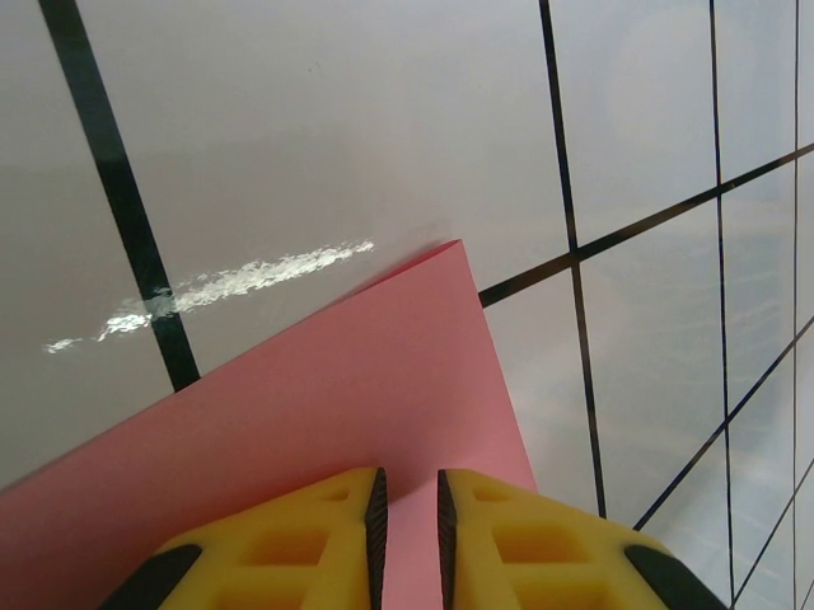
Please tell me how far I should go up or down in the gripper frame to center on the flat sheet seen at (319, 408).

19 mm up

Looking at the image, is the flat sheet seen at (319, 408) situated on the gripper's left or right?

left

